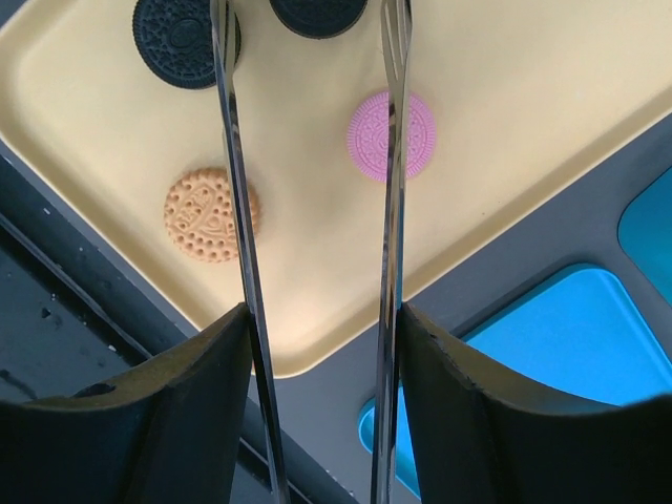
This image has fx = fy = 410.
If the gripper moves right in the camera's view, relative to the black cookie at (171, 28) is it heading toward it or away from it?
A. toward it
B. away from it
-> B
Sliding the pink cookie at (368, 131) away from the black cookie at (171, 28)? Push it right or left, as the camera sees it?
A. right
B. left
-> A
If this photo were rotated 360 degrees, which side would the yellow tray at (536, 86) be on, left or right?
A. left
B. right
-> B
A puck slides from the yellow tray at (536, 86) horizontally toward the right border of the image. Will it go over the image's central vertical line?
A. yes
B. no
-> B
